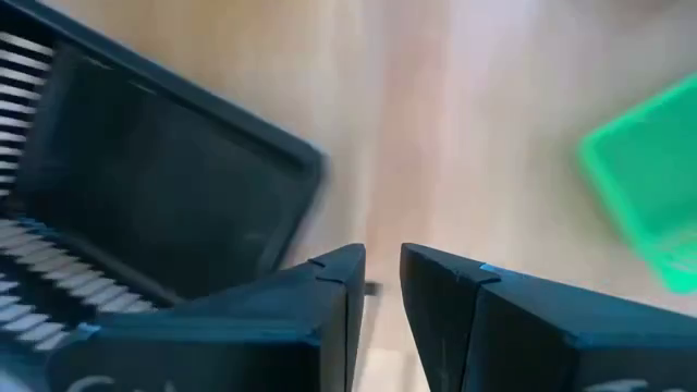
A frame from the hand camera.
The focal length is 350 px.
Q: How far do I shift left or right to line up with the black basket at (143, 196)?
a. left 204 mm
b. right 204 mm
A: a.
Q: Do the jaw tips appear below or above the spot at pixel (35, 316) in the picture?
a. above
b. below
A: a.
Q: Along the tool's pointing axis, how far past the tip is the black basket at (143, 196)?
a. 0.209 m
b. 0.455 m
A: a.
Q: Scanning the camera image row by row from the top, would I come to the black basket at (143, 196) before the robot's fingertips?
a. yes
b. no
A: a.
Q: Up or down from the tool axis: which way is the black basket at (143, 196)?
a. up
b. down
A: b.
